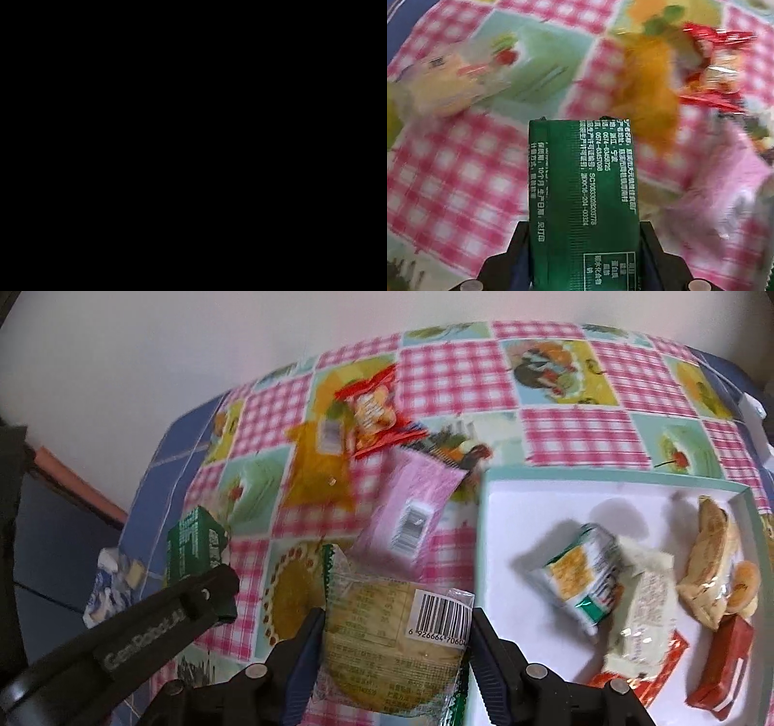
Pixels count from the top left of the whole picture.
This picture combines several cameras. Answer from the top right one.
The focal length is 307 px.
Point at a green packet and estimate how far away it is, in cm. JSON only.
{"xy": [582, 208], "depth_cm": 10.9}
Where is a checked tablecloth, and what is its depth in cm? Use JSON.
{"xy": [442, 168], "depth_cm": 23.1}
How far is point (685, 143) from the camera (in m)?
0.253
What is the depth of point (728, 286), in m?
0.210
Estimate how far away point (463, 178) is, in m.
0.230
